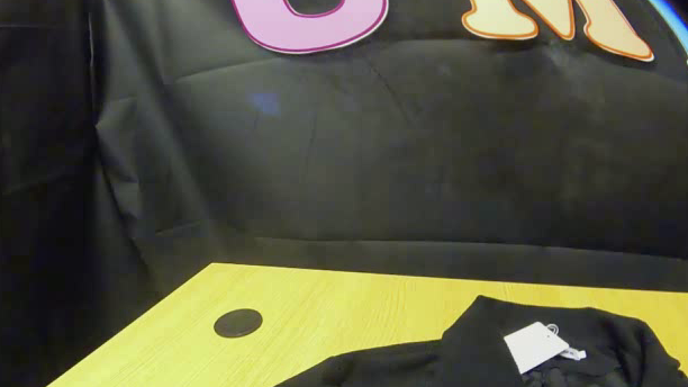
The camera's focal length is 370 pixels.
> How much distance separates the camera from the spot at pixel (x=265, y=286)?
37.1 cm
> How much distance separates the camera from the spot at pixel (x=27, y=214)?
45.4 cm
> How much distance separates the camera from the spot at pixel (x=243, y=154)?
62.1 cm
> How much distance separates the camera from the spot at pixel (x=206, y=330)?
29.2 cm
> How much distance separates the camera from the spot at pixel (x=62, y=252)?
51.5 cm
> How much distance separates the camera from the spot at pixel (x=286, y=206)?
61.9 cm
